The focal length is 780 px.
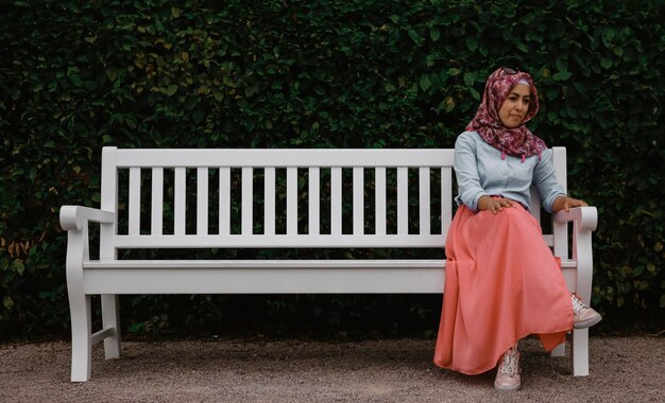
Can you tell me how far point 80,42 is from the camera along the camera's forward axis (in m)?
4.26

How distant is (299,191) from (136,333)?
1.30 metres

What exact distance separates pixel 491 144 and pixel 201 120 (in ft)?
5.30

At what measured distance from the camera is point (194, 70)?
14.2ft

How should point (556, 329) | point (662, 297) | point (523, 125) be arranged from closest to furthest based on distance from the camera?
point (556, 329) < point (523, 125) < point (662, 297)

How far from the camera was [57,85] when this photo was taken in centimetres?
428

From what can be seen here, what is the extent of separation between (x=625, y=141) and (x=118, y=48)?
283cm

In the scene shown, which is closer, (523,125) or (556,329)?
(556,329)

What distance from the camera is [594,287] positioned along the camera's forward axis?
4352 millimetres

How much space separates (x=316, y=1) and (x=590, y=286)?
2082mm

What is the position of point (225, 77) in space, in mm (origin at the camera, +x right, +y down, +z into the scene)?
(-586, -679, 4273)

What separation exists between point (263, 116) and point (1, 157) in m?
1.48

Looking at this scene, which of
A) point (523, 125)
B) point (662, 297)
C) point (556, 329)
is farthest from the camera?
point (662, 297)

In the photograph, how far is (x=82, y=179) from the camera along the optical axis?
14.2 feet

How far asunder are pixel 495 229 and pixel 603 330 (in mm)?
1681

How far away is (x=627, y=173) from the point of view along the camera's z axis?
14.1 ft

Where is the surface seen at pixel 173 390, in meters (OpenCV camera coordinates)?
(-0.67, 0.80, 3.26)

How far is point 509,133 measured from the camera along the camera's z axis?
12.0 ft

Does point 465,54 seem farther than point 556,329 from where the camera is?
Yes

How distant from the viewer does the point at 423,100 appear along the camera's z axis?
434cm

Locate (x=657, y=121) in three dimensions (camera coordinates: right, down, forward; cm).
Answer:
(179, -44, 429)

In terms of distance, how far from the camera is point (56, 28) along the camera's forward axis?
13.9 feet
